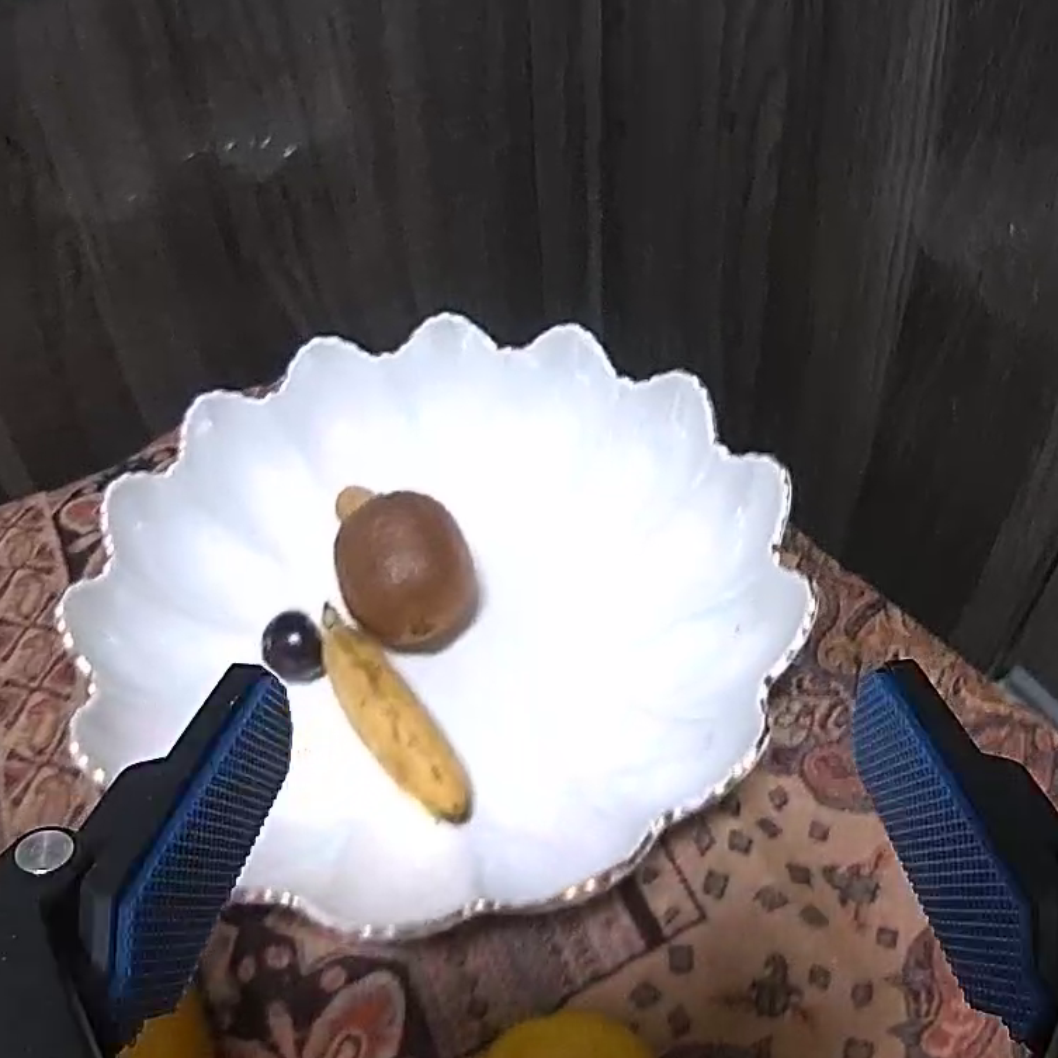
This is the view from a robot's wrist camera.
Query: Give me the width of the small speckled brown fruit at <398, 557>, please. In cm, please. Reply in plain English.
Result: I'd put it at 5.3 cm.
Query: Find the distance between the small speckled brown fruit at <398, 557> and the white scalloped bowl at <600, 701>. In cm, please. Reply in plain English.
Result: That's roughly 9.7 cm.
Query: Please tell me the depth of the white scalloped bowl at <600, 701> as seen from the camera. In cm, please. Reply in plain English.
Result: The white scalloped bowl at <600, 701> sits about 33.0 cm away.
